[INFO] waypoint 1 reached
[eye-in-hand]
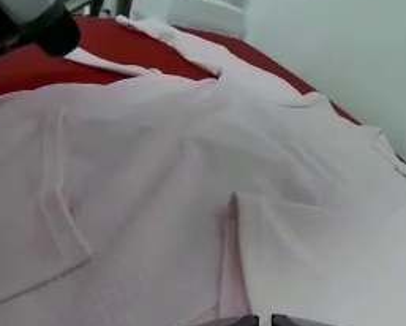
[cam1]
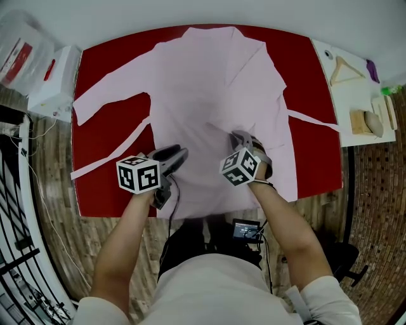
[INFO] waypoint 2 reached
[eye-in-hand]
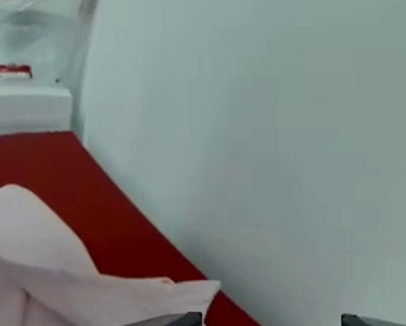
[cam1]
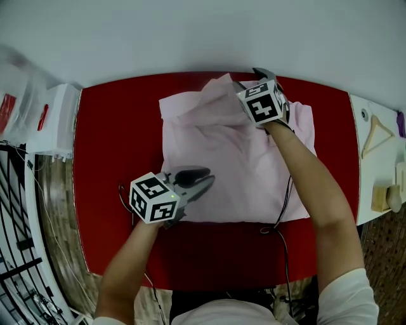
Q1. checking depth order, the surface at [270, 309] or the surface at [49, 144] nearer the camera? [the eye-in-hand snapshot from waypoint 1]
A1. The surface at [270, 309].

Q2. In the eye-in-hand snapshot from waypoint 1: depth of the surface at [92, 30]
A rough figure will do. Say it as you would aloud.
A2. Four hundred twenty-two millimetres.

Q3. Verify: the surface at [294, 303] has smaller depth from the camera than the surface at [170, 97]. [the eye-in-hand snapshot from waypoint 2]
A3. Yep.

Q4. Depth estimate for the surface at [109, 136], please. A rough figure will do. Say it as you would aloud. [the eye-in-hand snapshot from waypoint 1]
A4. One hundred ninety-three millimetres.

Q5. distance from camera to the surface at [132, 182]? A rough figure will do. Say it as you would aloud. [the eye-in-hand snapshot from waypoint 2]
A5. Three hundred eighty-seven millimetres.

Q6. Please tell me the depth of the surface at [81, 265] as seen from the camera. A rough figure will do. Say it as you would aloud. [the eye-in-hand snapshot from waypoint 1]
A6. One hundred fourteen millimetres.

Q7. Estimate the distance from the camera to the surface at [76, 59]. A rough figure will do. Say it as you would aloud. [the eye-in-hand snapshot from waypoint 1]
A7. Three hundred three millimetres.

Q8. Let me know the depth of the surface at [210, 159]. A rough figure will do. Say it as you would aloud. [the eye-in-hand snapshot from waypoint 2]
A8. Two hundred forty-six millimetres.

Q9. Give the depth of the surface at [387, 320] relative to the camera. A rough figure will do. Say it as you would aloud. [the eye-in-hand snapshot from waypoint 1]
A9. One hundred six millimetres.

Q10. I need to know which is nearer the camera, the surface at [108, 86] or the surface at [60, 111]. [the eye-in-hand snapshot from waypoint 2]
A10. The surface at [108, 86].

